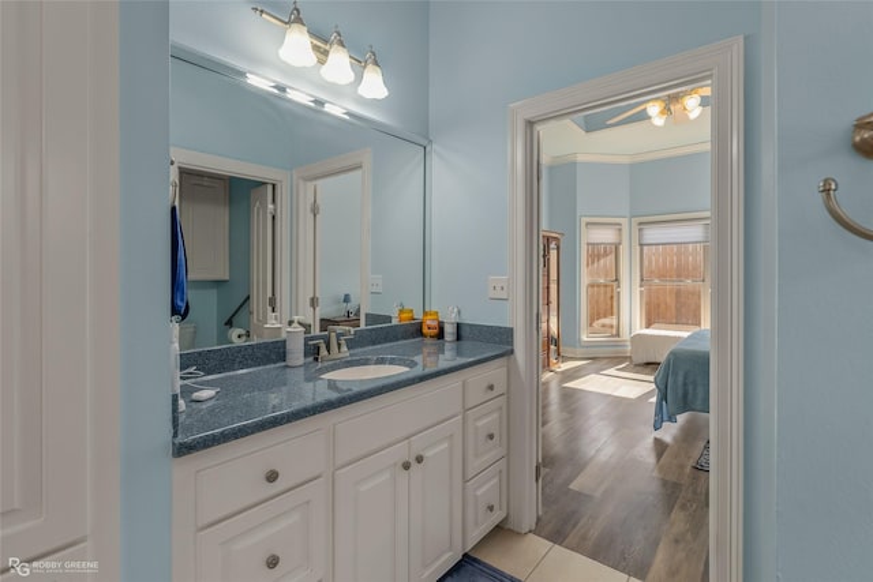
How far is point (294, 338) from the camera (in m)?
1.632
